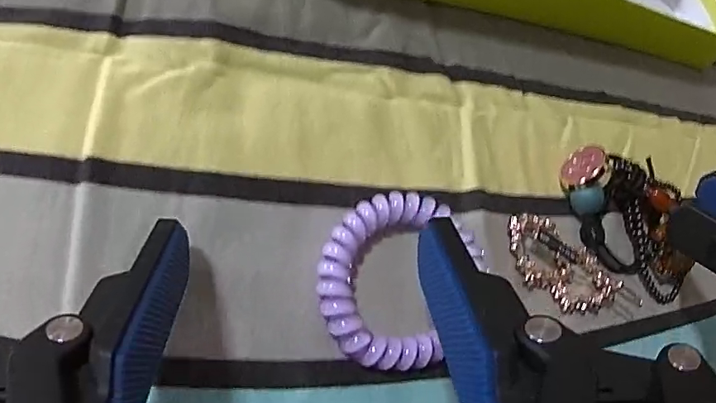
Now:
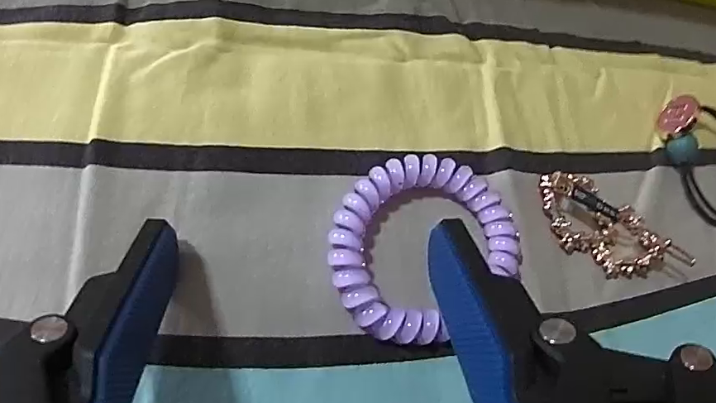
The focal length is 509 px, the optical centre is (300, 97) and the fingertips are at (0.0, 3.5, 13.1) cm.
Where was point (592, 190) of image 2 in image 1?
[554, 233]
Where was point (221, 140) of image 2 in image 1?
[215, 165]
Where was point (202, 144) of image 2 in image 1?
[197, 168]
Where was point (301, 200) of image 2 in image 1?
[292, 230]
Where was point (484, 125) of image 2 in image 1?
[461, 166]
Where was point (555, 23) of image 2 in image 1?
[530, 70]
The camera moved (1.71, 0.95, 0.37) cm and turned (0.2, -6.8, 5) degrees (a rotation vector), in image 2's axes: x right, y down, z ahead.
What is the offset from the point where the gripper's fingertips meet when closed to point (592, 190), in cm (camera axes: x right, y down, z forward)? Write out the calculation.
In image 1: (554, 233)
Lens distortion: large, but it has little effect on this depth
Without the rotation = (554, 233) rotated by (-0.2, 6.8, -5) degrees = (647, 218)
Disparity in x = 647 − 592 = 55 px
Pixels from centre = 647 − 300 = 347 px
Depth = (focal length × move right − pixels from centre × move ahead) ÷ disparity = (509 × 1.71 − 347 × 0.37) ÷ 55 = (870.39 − 128.39) ÷ 55 = 742 ÷ 55 = 13.5 cm
Right of the camera ≈ 8.9 cm
Down from the camera ≈ 2.8 cm
From the fingertips = (right, down, depth) − fingertips = (8.9, 2.8, 13.5) − (0.0, 3.5, 13.1) = (8.9, -0.7, 0.4) cm
Between the fingers? no
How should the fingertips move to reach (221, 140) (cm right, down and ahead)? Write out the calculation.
In image 1: (215, 165)
Lens distortion: small
Without the rotation = (215, 165) rotated by (-0.2, 6.8, -5) degrees = (282, 170)
Disparity in x = 282 − 221 = 61 px
Pixels from centre = 282 − 300 = -18 px
Depth = (focal length × move right − pixels from centre × move ahead) ÷ disparity = (509 × 1.71 − (-18) × 0.37) ÷ 61 = (870.39 − (-6.66)) ÷ 61 = 877.05 ÷ 61 = 14.4 cm
Right of the camera = (x − centre x) × depth ÷ focal length = (221 − 300) × 14.4 ÷ 509 = -2.2 cm
Down from the camera = (y − centre y) × depth ÷ focal length = (140 − 97) × 14.4 ÷ 509 = 1.2 cm
From the fingertips = (right, down, depth) − fingertips = (-2.2, 1.2, 14.4) − (0.0, 3.5, 13.1) = (-2.2, -2.3, 1.3) cm
Between the fingers? no
